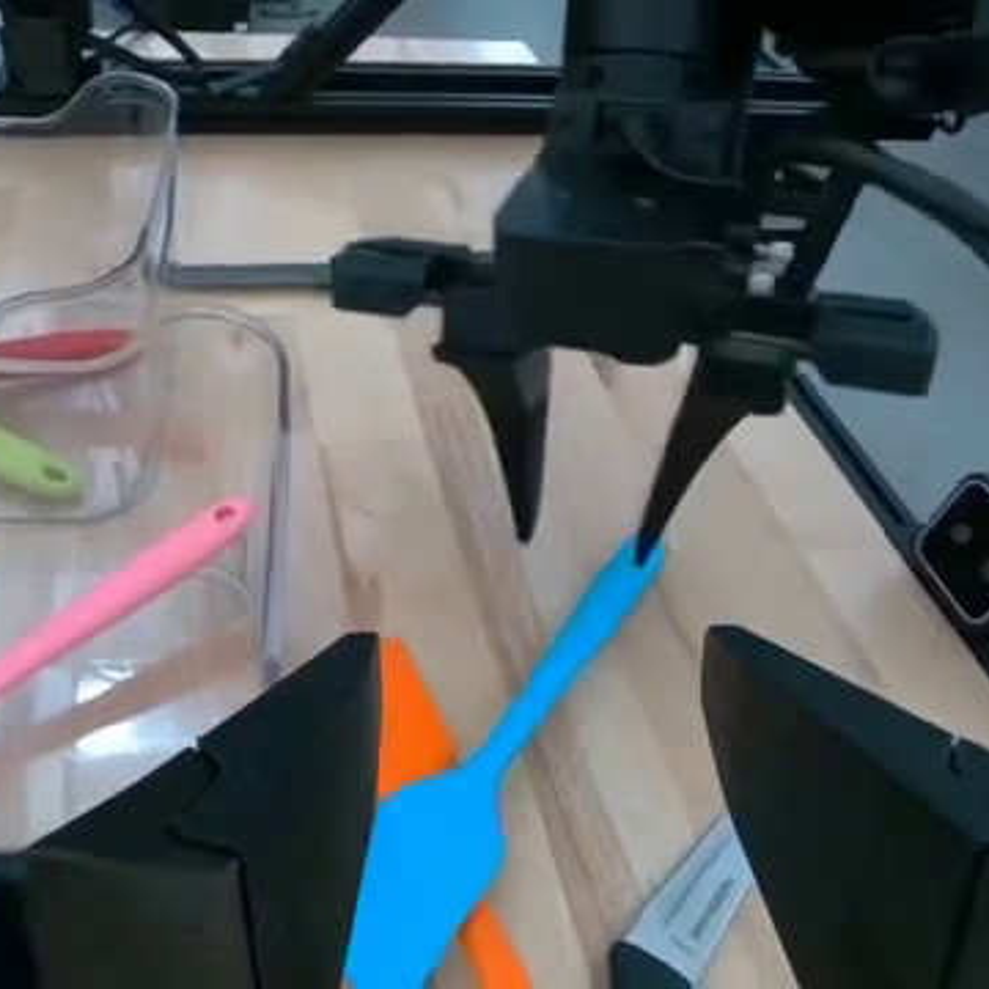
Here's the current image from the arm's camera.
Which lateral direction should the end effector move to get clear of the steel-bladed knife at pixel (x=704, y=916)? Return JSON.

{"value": "left"}

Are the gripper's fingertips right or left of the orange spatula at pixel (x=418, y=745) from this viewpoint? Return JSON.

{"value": "right"}

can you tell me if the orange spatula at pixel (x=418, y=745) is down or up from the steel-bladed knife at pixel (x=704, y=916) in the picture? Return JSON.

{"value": "up"}

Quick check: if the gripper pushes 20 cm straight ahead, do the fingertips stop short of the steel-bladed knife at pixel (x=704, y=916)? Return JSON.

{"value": false}

